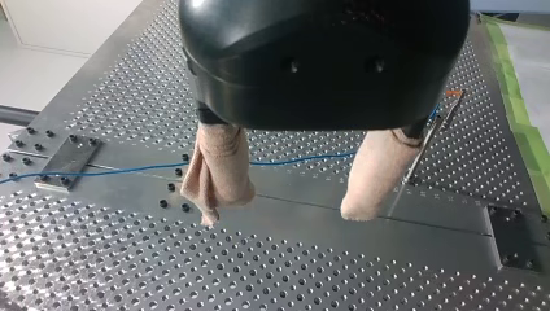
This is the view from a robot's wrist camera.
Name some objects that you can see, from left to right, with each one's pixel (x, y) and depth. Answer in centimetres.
1. thin metal bar: [8, 114], 67.0 cm
2. rectangular metal plate: [74, 153], 57.4 cm
3. green tape: [536, 157], 65.5 cm

